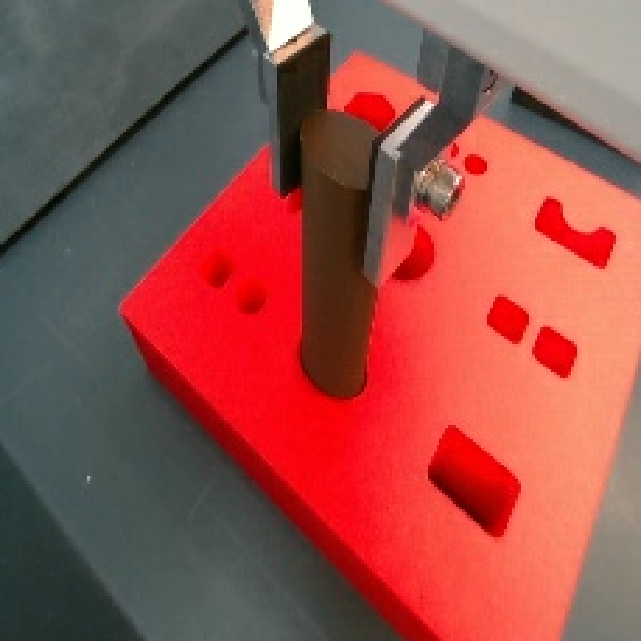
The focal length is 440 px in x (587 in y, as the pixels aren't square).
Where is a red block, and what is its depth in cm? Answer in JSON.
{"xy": [286, 401], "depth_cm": 20.9}
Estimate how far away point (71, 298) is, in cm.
30.1
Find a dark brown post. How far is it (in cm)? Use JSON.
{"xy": [334, 247], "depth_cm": 15.4}
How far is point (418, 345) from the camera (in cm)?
21.9
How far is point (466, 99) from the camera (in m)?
0.108
